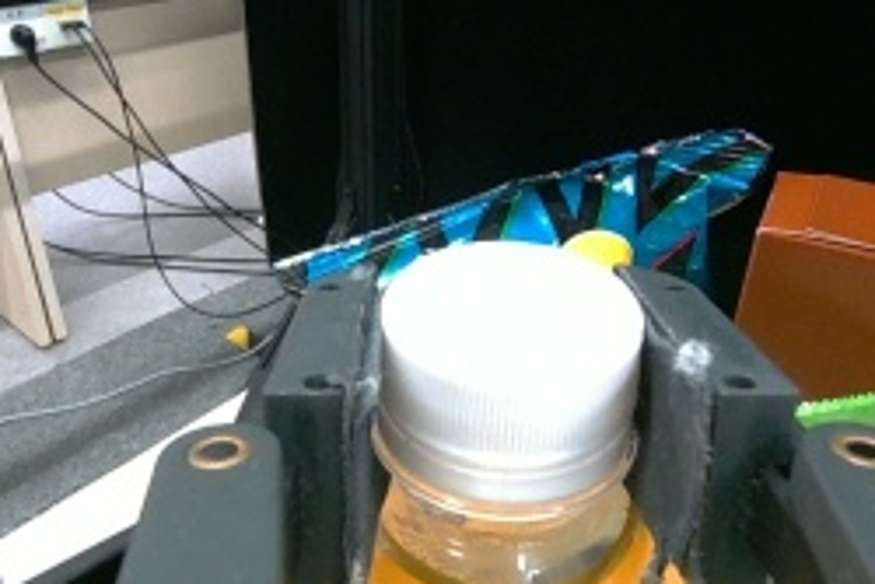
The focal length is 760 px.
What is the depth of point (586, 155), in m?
1.166
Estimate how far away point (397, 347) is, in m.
0.076
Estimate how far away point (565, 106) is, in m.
1.156
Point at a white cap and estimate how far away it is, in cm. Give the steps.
Location: (544, 361)
Edge pixels: (383, 366), (634, 379)
Span in pixels = √((634 - 383)² + (379 - 366)²) = 251 px
True span ≈ 2.5 cm
Distance from the camera = focal length · true span / span in pixels = 760 · 2.5 / 251 = 7.6 cm
